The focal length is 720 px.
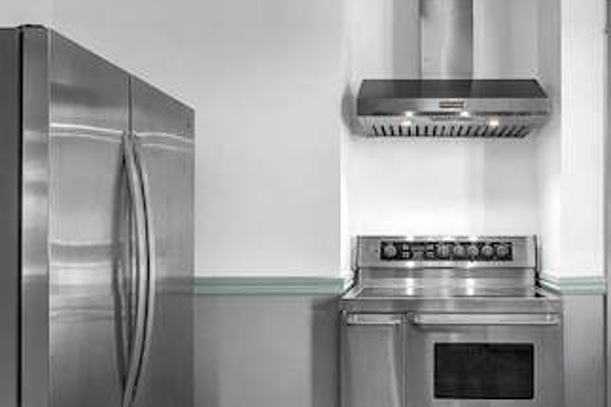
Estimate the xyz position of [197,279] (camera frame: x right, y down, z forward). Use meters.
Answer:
(-0.51, 0.37, 3.55)

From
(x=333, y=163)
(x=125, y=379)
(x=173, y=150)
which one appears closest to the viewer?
(x=125, y=379)

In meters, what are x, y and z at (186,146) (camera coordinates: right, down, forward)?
(-0.48, -0.23, 3.10)

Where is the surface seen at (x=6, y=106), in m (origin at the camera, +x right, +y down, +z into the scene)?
(-0.76, -0.24, 1.99)

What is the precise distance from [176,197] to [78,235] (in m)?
0.83

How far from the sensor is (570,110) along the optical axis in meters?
3.32

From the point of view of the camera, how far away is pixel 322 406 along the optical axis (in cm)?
344

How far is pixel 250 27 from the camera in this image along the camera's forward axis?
361 cm

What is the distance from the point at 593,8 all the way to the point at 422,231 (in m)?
1.46

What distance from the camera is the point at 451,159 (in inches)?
157

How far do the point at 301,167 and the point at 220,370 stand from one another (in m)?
1.06

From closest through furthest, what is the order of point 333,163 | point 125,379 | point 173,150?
point 125,379, point 173,150, point 333,163

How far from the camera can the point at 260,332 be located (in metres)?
3.51

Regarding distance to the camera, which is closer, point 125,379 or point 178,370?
point 125,379

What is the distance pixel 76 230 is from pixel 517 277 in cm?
247

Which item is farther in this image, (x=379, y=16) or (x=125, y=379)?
(x=379, y=16)

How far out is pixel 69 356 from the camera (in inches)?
81.0

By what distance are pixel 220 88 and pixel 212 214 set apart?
616 mm

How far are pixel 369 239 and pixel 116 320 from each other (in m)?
1.84

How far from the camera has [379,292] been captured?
350cm

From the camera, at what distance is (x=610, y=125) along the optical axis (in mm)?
3264

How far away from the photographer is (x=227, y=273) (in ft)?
11.7

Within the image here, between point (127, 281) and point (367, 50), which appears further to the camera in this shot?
point (367, 50)
